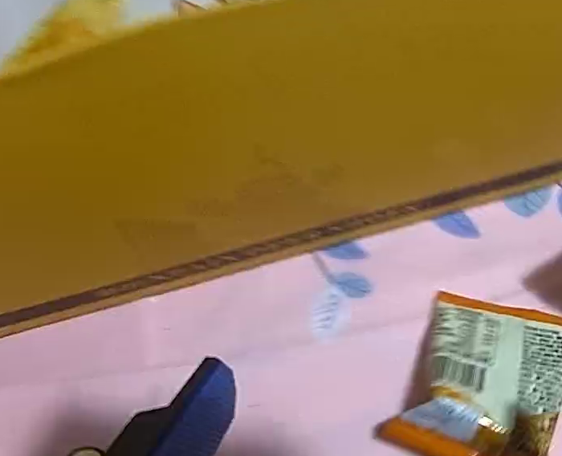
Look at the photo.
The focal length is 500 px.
(1) What's the distance to point (319, 22) from the camera position?
Solution: The z-distance from the camera to point (319, 22) is 130 millimeters.
(2) From the viewpoint of this shot, is point (164, 238) under 400 millimeters away? (Y/N)
Solution: Y
(3) How much distance separates the camera from point (5, 322)?
Solution: From where the picture was taken, point (5, 322) is about 204 millimeters away.
(4) How far is point (547, 241) from me, looking through this camera?
Solution: The depth of point (547, 241) is 201 millimeters.
(5) How much distance lies between point (319, 22) and point (547, 241), point to point?
Solution: The real-world distance between point (319, 22) and point (547, 241) is approximately 147 millimeters.
